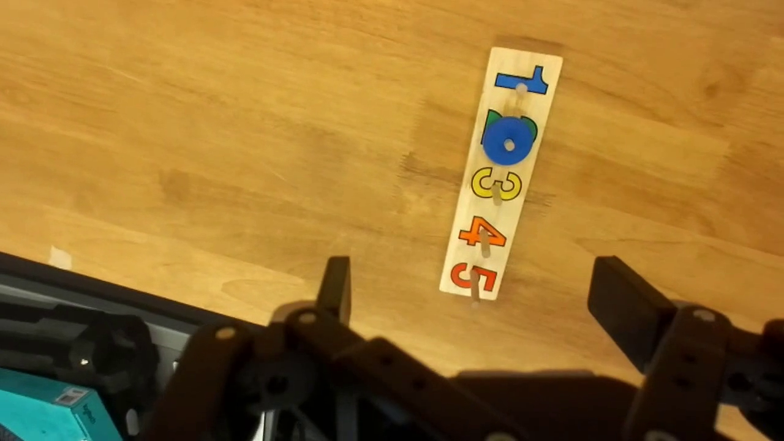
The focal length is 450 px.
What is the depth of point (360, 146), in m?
0.383
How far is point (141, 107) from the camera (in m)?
0.396
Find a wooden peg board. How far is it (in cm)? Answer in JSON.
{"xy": [518, 68], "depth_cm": 34.1}
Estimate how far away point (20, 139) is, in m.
0.424
